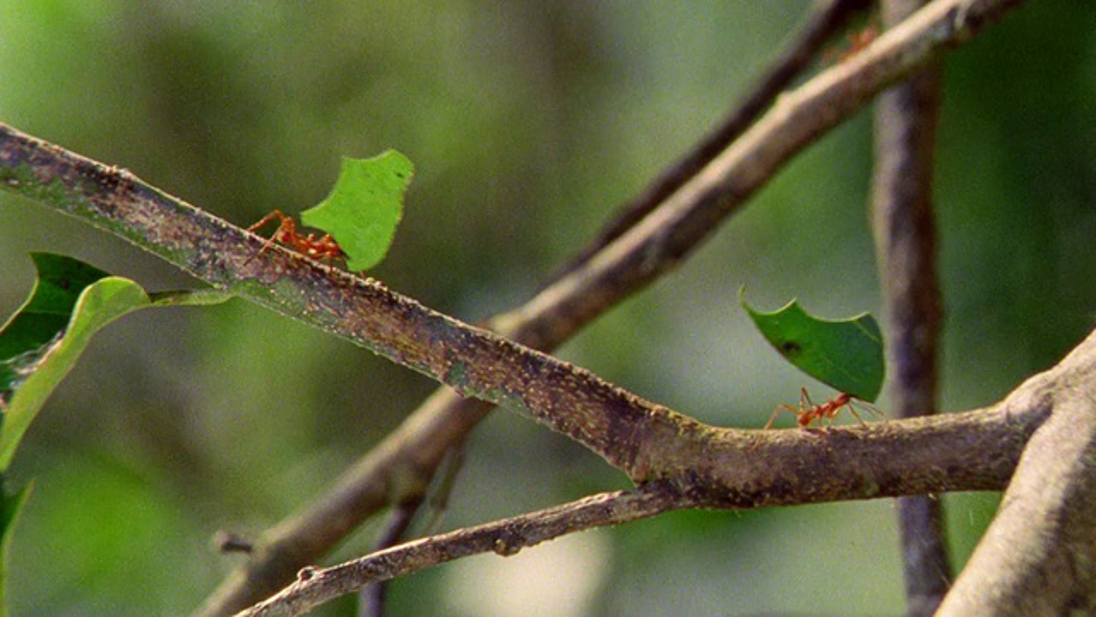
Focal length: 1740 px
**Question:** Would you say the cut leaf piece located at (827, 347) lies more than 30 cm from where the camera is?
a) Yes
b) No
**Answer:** b) No

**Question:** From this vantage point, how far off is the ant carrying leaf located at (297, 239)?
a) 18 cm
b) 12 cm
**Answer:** a) 18 cm

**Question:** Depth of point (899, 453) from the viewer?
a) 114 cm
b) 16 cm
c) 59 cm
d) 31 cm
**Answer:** b) 16 cm

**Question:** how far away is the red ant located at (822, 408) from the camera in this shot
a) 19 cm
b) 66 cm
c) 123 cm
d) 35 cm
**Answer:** a) 19 cm

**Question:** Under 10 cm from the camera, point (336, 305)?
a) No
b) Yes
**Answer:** a) No

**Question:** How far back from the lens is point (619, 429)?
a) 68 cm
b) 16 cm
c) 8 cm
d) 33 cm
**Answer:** b) 16 cm

